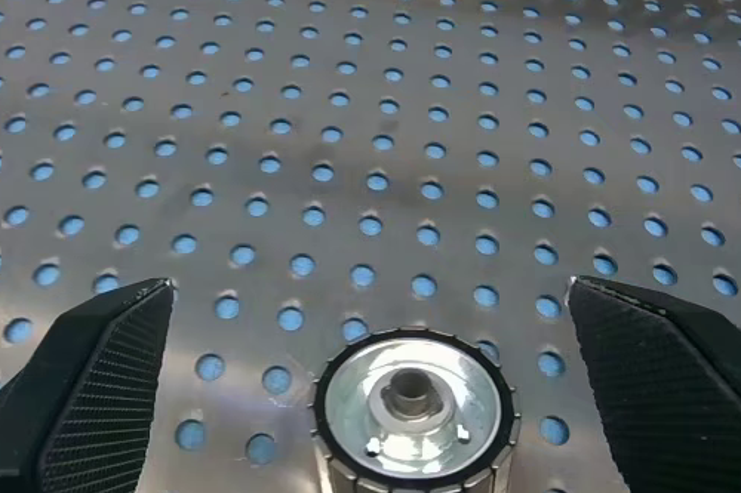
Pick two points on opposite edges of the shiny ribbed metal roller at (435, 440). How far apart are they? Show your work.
Real span ≈ 3.8 cm
Edge pixels: (317, 455), (517, 431)
Apparent span = √((517 − 317)² + (455 − 431)²) = 201 px
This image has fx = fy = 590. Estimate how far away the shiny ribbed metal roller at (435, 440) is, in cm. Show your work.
Depth = focal length × real span / apparent span = 590 × 3.8 / 201 = 11.2 cm
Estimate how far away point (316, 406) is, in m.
0.117
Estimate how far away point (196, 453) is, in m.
0.135
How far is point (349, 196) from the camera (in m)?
0.180
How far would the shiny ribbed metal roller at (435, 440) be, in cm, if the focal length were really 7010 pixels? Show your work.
Depth = focal length × real span / apparent span = 7010 × 3.8 / 201 = 132.5 cm
